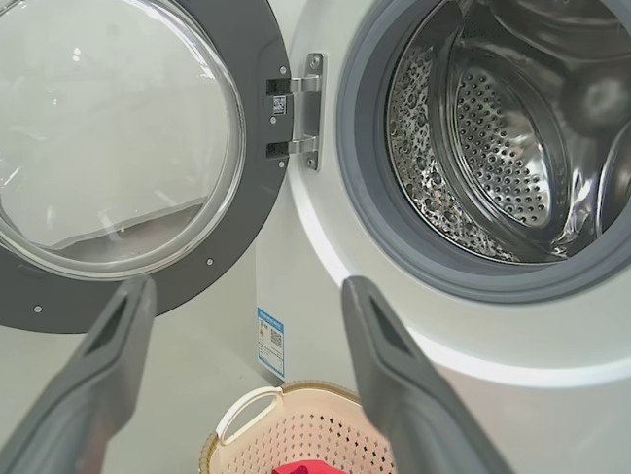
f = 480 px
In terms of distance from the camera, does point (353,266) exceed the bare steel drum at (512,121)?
Nope.
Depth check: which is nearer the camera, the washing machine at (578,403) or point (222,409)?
The washing machine at (578,403).
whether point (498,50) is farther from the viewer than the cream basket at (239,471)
Yep.
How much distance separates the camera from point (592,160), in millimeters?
709 mm.
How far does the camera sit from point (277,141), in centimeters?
54.9 cm.
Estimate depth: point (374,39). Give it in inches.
19.7 in.
